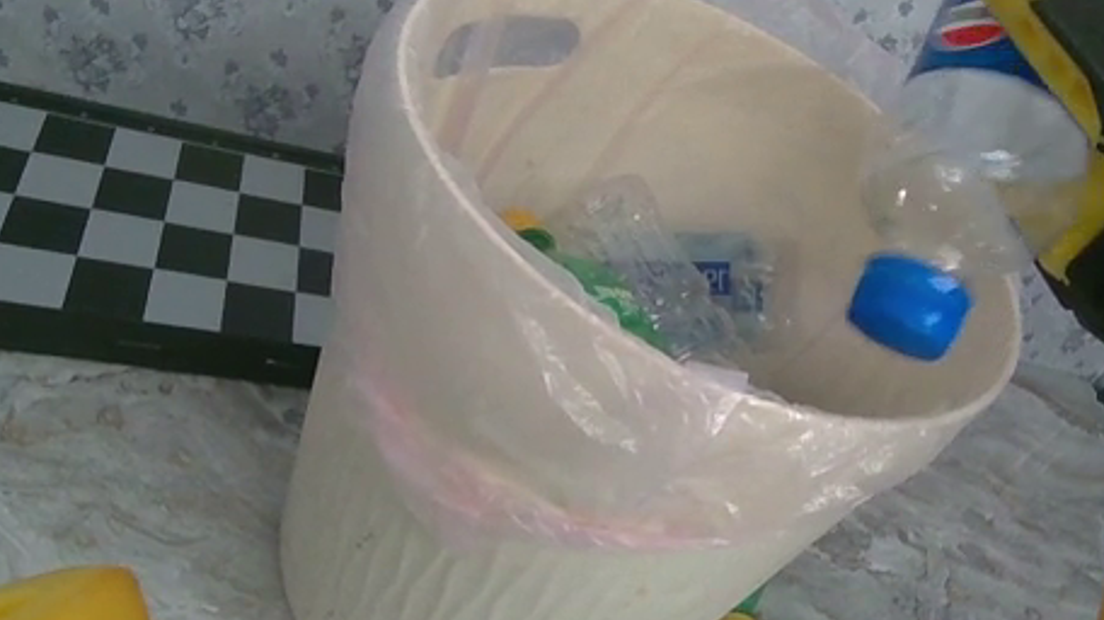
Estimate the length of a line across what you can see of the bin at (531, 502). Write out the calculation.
Real size ≈ 23.6 cm
Opposite edges: (363, 75), (754, 587)
Apparent size = √((754 − 363)² + (587 − 75)²) = 644 px
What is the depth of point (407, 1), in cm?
34.8
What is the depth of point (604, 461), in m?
0.271
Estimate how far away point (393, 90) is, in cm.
30.3
